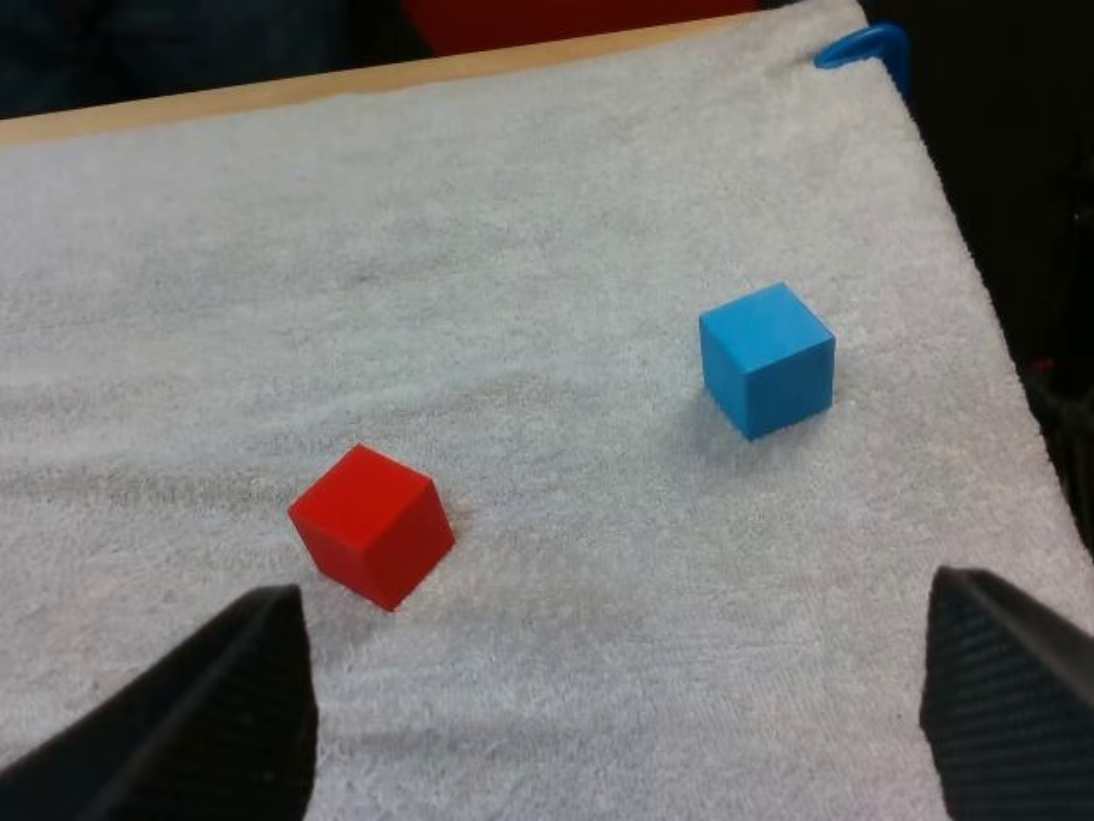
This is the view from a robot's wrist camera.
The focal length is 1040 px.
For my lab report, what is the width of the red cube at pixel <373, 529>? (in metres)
0.051 m
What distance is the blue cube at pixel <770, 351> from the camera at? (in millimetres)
380 mm
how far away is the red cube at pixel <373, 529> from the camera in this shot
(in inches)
14.1 in
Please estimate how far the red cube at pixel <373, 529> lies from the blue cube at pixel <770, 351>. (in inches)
6.1 in
